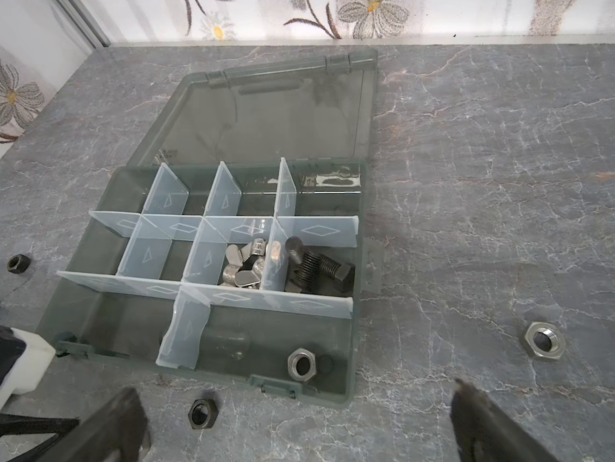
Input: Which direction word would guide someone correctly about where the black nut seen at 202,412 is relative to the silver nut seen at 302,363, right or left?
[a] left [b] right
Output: [a] left
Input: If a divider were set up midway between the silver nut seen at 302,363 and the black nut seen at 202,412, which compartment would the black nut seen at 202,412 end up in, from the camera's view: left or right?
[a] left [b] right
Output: [a] left
